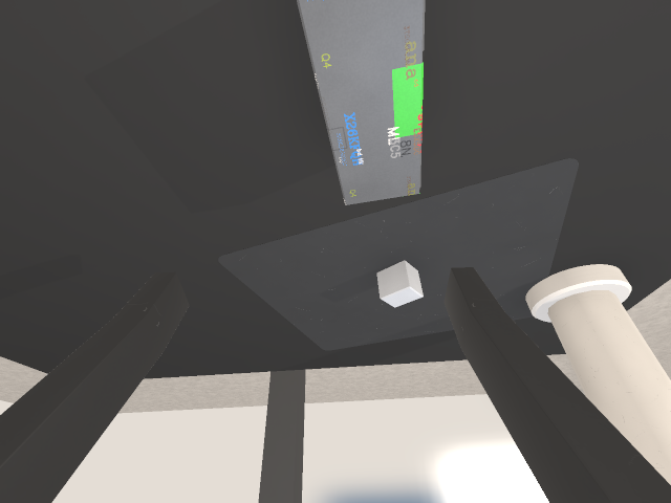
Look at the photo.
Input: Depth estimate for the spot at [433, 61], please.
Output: 16.0 centimetres
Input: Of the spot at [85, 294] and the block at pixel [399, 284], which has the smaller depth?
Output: The block at pixel [399, 284]
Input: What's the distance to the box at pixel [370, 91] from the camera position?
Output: 11.9 centimetres
